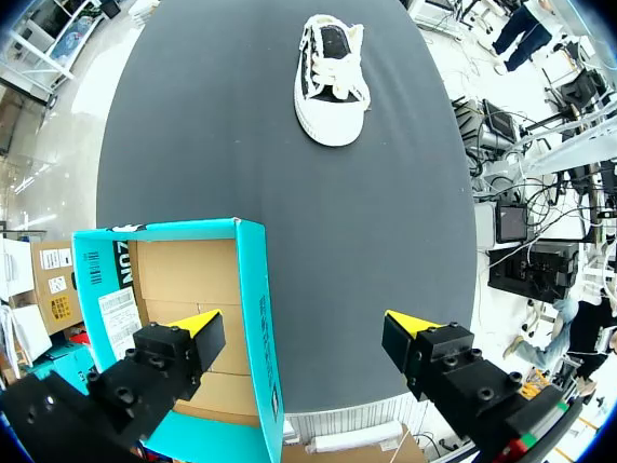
<question>Distance of point (351, 315) from the lens? Round it.</question>
<answer>0.32 metres.</answer>
<question>Tell me the distance from the viewpoint to point (124, 233). Round it.</question>
<answer>0.18 metres.</answer>
<question>Estimate depth: point (336, 118). Round it.</question>
<answer>0.28 metres.</answer>
